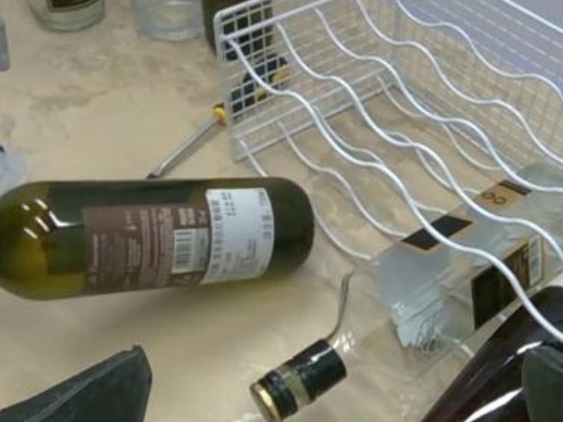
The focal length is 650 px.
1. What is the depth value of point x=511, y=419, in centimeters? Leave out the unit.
36
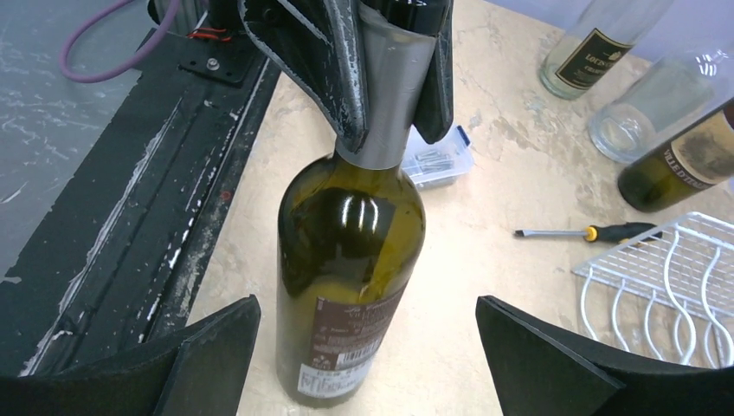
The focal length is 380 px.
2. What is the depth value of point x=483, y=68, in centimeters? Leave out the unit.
56
